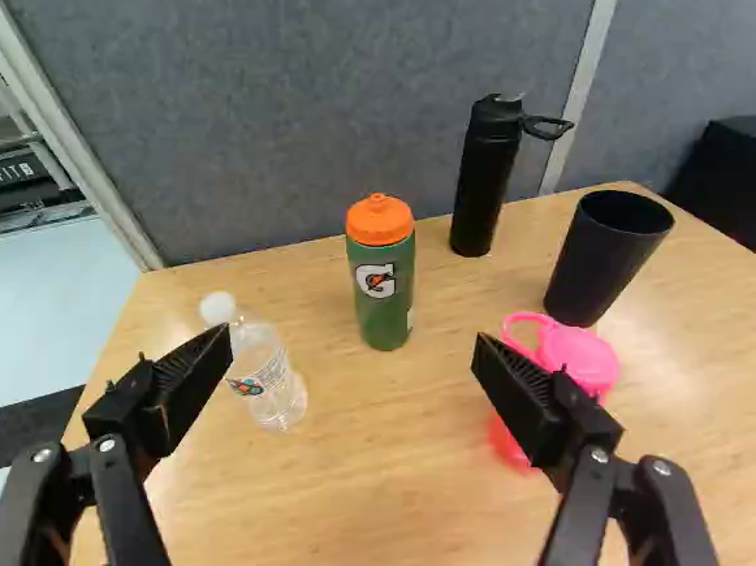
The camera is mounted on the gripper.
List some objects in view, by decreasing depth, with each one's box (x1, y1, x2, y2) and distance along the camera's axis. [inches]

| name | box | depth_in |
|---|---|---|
| black water bottle | [450, 94, 574, 258] | 15.7 |
| black cup | [544, 190, 674, 327] | 12.4 |
| green bottle | [346, 193, 415, 350] | 11.9 |
| clear plastic water bottle | [199, 291, 307, 431] | 11.0 |
| pink bottle | [489, 311, 619, 471] | 8.2 |

